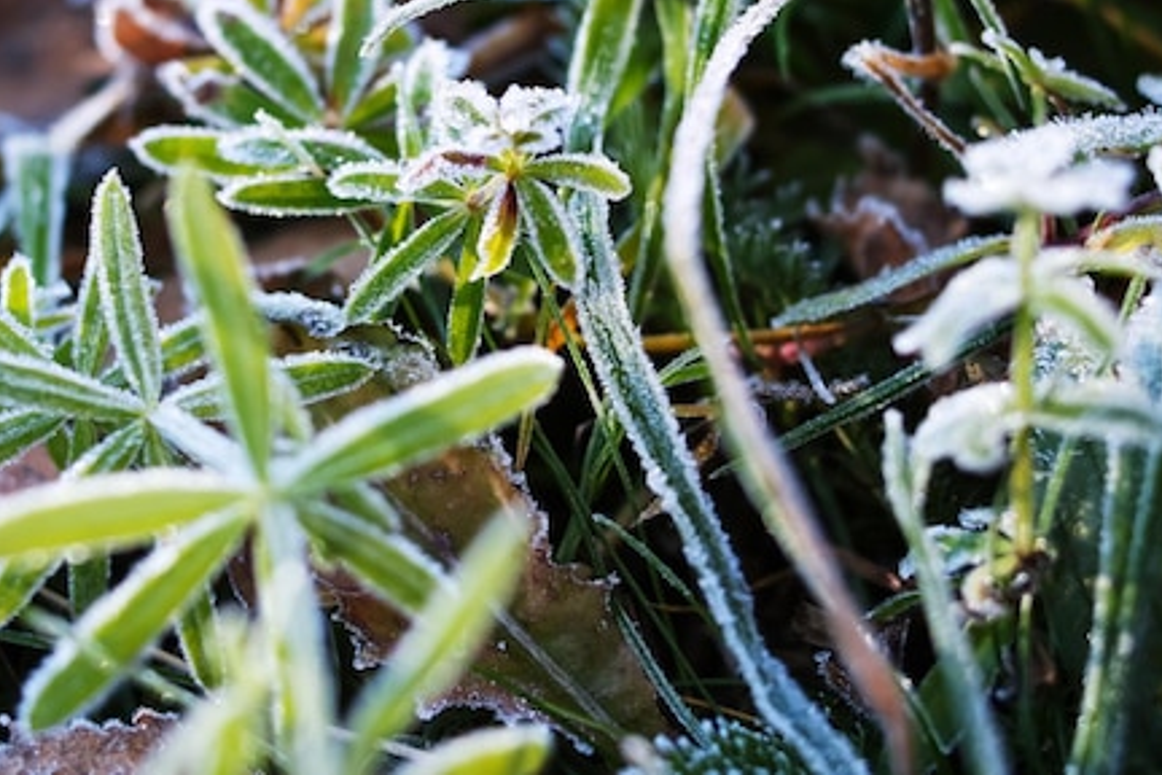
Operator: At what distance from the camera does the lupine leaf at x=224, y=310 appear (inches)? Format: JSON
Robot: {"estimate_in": 6.7}
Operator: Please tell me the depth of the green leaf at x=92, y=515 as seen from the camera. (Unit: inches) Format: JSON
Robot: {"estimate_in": 6.5}
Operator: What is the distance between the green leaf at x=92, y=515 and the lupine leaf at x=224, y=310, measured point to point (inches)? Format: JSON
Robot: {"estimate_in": 0.7}
